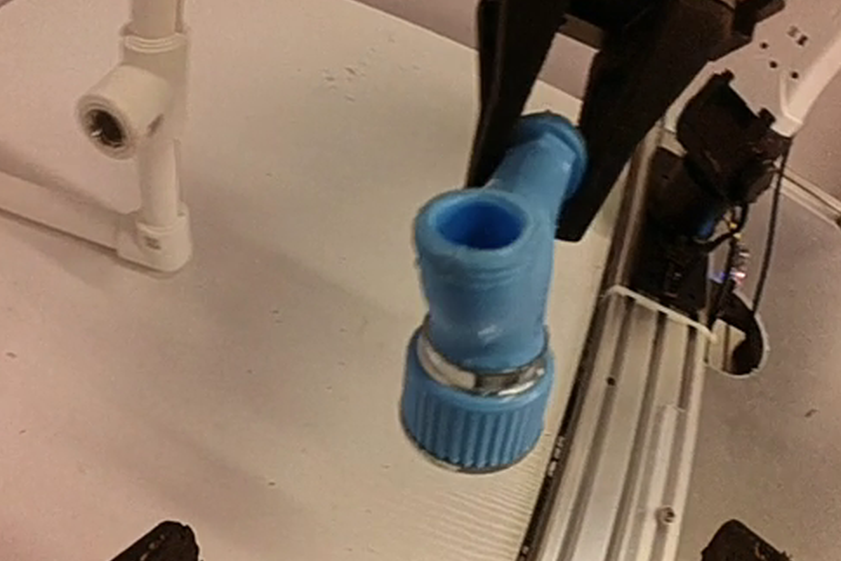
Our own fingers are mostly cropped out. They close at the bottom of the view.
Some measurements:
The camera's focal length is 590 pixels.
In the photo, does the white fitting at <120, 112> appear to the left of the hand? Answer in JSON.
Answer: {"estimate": true}
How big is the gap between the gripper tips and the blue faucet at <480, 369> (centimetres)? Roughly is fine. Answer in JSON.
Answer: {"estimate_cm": 4}
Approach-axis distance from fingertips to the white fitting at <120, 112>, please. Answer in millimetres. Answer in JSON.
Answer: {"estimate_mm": 168}
